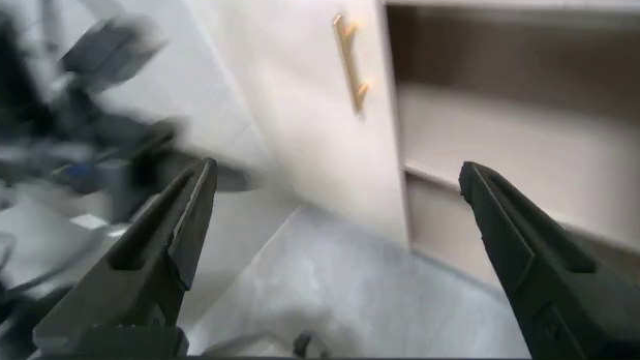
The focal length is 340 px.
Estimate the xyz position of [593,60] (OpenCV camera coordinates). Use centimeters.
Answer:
(52.7, -23.0, 65.3)

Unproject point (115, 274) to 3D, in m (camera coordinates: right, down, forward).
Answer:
(-0.044, 0.020, 0.072)

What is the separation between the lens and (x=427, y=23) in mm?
838

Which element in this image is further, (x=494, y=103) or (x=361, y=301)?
(x=361, y=301)

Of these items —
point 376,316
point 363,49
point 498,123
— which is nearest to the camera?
point 363,49

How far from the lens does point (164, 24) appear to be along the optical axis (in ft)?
2.07

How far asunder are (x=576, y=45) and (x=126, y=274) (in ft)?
2.91

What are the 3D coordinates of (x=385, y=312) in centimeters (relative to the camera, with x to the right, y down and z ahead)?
(16.4, 33.5, 85.8)

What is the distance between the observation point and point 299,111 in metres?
0.66

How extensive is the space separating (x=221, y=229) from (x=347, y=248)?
14.35 inches

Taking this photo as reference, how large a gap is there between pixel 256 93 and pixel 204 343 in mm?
708

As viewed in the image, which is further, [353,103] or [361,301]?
[361,301]

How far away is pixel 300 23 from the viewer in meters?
0.48

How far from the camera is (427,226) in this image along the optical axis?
0.83m

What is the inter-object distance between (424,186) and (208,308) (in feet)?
2.37

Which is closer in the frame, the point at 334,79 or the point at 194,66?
the point at 334,79

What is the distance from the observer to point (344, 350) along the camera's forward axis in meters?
0.83

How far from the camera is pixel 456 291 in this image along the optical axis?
0.84 meters

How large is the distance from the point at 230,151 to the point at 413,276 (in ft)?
1.89

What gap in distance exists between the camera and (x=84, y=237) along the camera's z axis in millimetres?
705

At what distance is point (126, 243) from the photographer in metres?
0.08

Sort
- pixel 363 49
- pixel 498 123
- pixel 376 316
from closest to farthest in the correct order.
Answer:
1. pixel 363 49
2. pixel 498 123
3. pixel 376 316

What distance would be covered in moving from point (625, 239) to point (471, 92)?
36.3 centimetres
